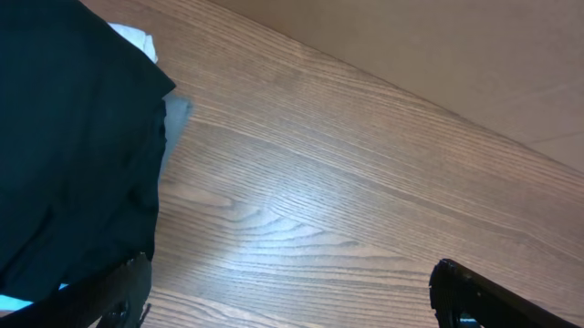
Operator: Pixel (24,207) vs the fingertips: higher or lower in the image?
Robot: Pixel (24,207) is higher in the image.
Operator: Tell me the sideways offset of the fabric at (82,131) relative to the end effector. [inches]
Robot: About 6.0 in to the left, I think.
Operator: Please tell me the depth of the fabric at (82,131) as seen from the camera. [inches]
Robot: Roughly 8.4 in.
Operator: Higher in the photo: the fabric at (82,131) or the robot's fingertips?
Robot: In the photo, the fabric at (82,131) appears higher than the robot's fingertips.
